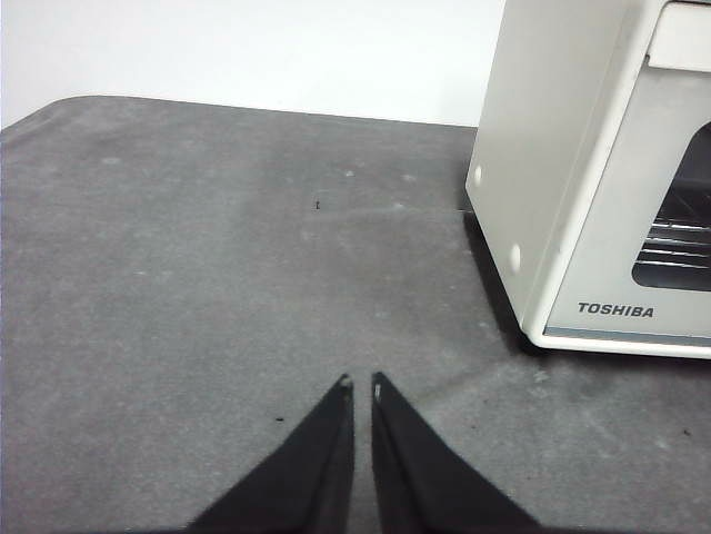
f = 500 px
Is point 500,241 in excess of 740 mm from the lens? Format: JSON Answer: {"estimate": false}
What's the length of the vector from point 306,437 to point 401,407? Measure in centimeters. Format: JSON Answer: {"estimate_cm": 2}
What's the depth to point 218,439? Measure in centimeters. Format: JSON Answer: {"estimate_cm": 24}
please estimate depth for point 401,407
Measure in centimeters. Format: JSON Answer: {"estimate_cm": 10}
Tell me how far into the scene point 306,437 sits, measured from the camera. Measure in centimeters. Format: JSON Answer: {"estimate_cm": 9}
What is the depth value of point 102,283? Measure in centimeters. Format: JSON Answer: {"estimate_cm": 34}
